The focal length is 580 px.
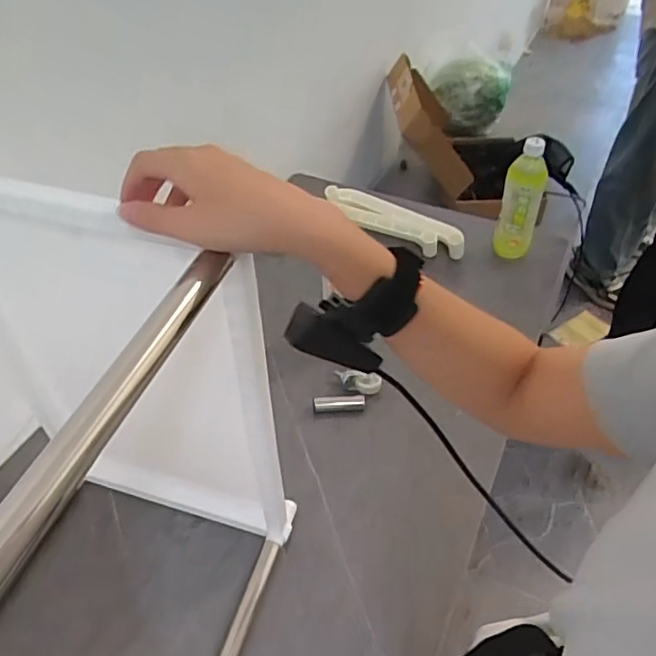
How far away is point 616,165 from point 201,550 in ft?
5.965

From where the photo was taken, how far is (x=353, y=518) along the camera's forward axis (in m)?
0.712

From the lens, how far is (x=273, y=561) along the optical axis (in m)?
0.665

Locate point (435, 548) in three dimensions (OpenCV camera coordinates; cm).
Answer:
(12.7, 26.0, 67.6)

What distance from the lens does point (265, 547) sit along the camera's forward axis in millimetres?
671

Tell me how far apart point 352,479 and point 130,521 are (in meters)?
0.279

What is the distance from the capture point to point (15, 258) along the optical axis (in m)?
0.503

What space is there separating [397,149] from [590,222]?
0.715 meters

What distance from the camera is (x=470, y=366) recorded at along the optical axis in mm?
401

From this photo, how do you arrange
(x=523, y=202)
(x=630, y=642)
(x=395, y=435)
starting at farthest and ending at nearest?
1. (x=523, y=202)
2. (x=395, y=435)
3. (x=630, y=642)

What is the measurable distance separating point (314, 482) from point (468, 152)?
156.5cm

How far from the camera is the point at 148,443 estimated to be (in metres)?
0.680

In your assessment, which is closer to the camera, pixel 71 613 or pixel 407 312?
pixel 407 312

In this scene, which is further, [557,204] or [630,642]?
[557,204]

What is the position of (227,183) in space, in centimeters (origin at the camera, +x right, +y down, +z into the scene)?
(-6.0, -8.6, 34.3)

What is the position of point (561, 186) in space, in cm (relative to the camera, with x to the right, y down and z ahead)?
(70.6, -42.7, 173.8)

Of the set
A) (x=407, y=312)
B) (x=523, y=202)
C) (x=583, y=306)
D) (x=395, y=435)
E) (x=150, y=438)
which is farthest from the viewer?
(x=583, y=306)

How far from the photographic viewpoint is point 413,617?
622mm

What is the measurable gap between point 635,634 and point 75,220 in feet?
1.323

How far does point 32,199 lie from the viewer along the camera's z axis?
1.327 ft

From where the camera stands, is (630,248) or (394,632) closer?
(394,632)

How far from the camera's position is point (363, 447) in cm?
77.9

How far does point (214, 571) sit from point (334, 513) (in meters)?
0.157
